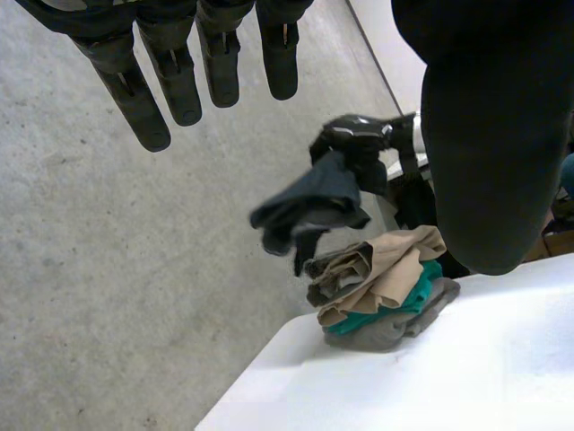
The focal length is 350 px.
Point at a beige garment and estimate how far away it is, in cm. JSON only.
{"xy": [399, 250], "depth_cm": 56.2}
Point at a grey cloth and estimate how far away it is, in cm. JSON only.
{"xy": [386, 332], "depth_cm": 56.5}
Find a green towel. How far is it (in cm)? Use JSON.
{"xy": [413, 304], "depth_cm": 57.4}
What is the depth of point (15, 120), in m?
0.613
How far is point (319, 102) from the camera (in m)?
1.594
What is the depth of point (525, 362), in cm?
42.6
